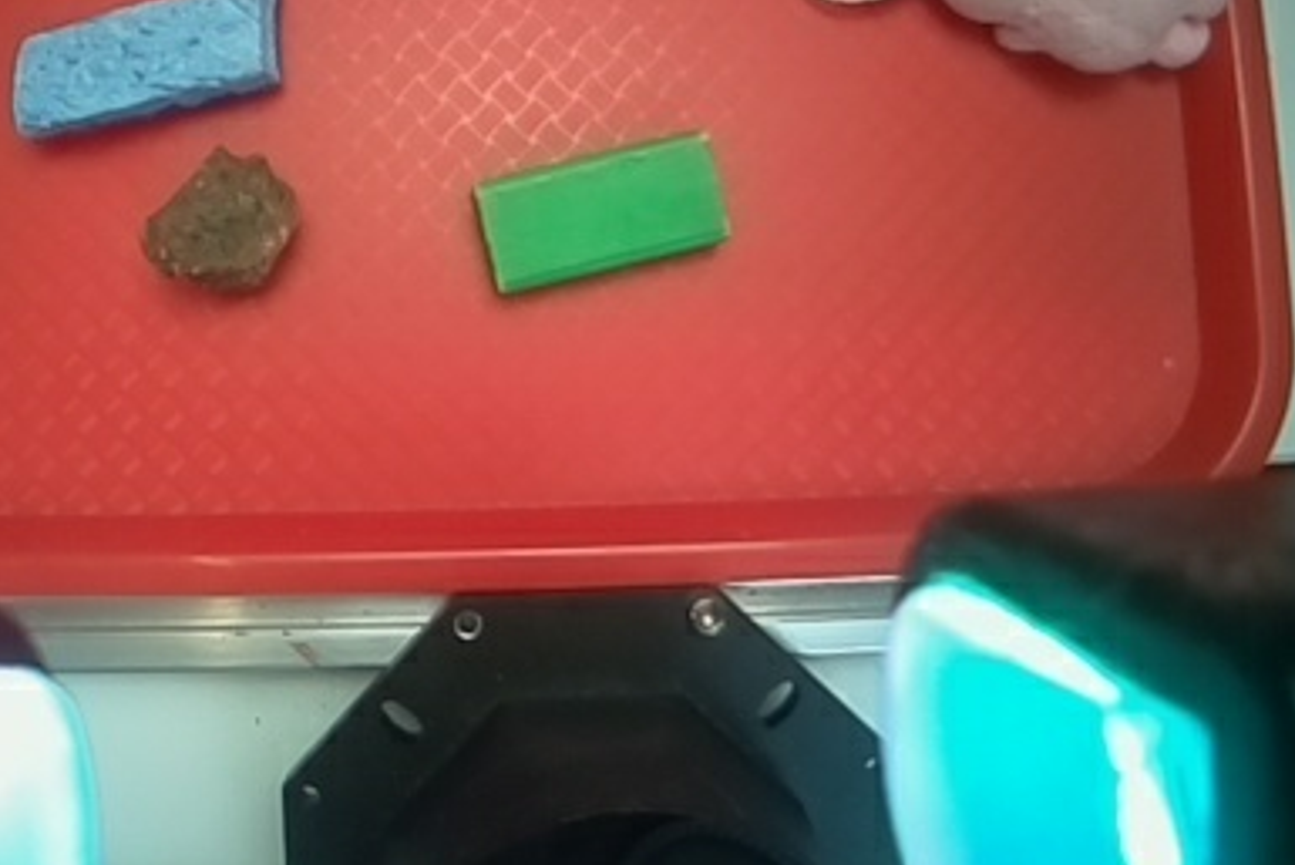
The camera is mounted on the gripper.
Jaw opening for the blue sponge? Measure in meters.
0.028 meters
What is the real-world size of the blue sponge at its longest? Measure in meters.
0.068 meters
